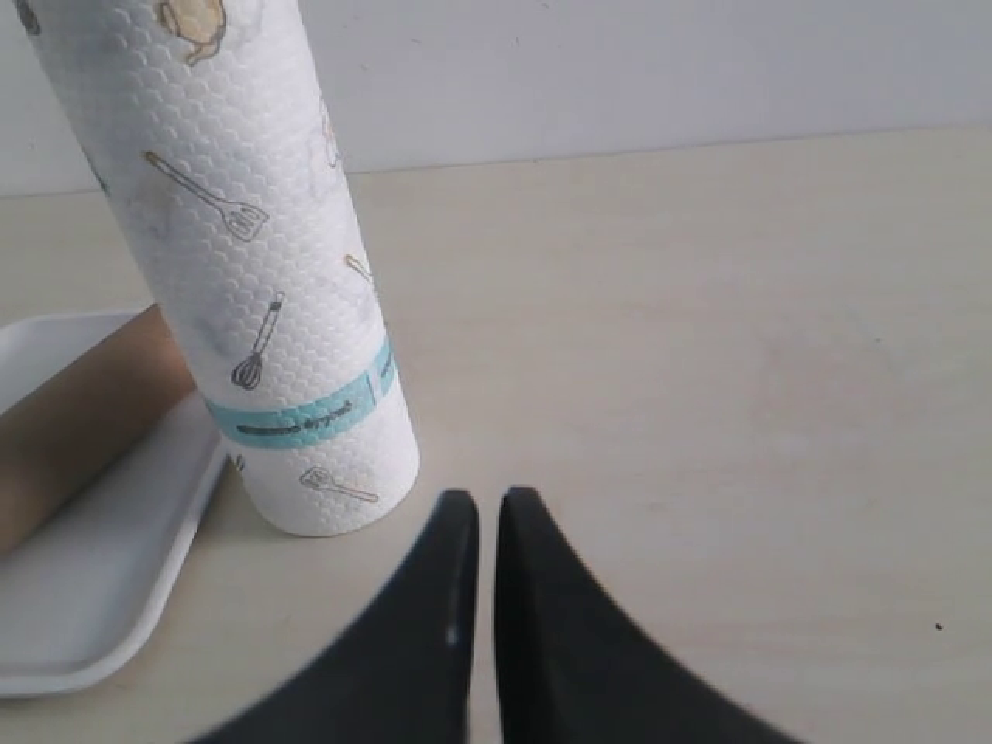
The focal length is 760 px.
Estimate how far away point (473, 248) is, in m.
0.550
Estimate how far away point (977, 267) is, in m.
0.465
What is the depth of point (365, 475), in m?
0.332
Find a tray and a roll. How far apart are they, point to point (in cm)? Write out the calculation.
Tray: pixel (87, 585), depth ≈ 33.6 cm
Roll: pixel (191, 99), depth ≈ 22.6 cm
Difference in the image plane ≈ 19.8 cm
Depth difference = 33.6 - 22.6 = 11.0 cm
Distance = √(difference in the image plane² + depth difference²) = √(19.8² + 11.0²) = 22.7 cm
